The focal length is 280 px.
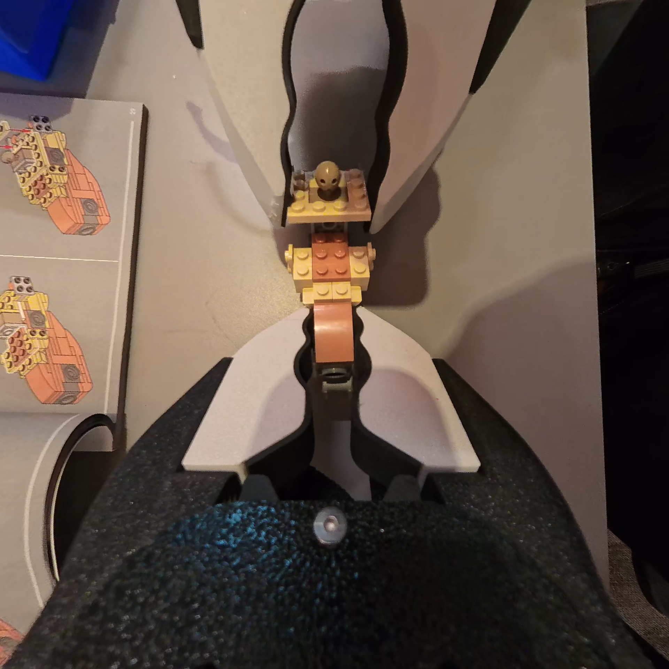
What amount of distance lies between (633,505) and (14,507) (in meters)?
0.312

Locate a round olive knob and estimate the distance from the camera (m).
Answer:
[328,174], 0.105 m

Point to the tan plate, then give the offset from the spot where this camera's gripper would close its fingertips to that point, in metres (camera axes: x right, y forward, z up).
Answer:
(318, 210), offset (-0.005, -0.035, 0.037)

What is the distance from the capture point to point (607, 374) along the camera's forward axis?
0.178 meters

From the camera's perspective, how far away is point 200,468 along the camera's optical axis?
2.44 inches

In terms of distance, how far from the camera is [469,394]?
8.1 centimetres

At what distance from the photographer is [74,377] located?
14.9 cm

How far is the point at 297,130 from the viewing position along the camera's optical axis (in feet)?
0.558

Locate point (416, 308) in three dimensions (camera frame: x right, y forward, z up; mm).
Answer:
(49, 168, 16)

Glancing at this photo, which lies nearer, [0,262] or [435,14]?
[435,14]

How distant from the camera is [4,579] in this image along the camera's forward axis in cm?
11.2

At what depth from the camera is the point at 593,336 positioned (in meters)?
0.172

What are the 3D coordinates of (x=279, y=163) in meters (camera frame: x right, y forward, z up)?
(-0.019, 0.096, 0.058)

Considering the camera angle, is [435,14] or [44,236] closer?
[435,14]

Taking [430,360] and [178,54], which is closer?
[430,360]

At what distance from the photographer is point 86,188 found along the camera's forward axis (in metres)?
0.157

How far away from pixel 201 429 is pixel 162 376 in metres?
0.106

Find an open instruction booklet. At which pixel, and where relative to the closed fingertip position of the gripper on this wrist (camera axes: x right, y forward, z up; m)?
[55, 253], offset (-0.153, 0.011, 0.034)

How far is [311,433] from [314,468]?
0.094 m

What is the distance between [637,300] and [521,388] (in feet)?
0.279
